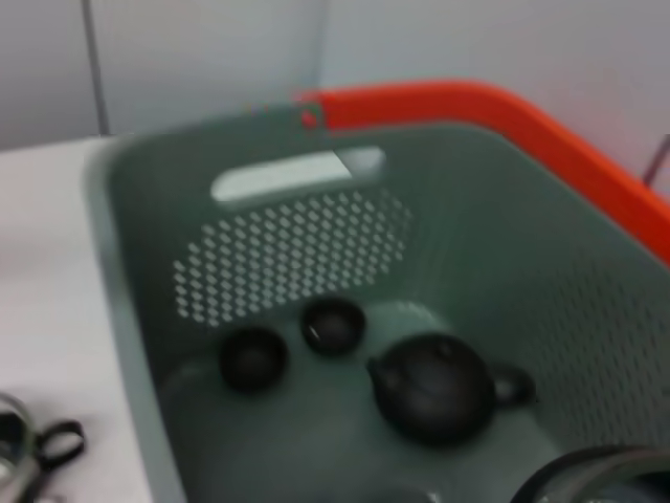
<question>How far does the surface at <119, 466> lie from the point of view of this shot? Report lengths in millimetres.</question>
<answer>392 mm</answer>
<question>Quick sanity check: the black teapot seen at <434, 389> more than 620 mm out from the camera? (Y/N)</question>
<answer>N</answer>
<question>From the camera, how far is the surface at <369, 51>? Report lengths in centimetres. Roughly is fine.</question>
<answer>61 cm</answer>
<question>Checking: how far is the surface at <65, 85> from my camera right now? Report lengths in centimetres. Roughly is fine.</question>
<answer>61 cm</answer>
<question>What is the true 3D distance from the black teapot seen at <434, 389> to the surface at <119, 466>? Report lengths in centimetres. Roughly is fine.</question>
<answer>20 cm</answer>
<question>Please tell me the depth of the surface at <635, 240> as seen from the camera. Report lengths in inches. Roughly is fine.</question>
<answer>14 in</answer>
